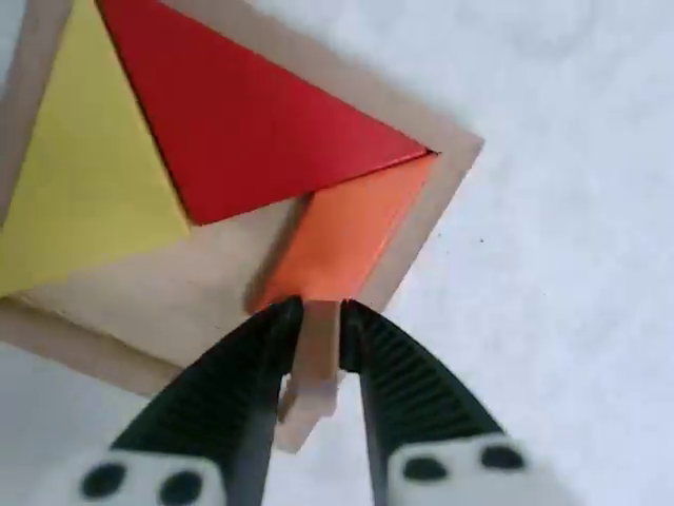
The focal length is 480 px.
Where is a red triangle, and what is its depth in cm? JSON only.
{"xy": [251, 137], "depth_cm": 13.9}
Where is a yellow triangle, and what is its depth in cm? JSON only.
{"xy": [95, 200], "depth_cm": 14.5}
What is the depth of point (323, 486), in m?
0.19
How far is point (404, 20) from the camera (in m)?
0.14
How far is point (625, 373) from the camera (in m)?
0.17
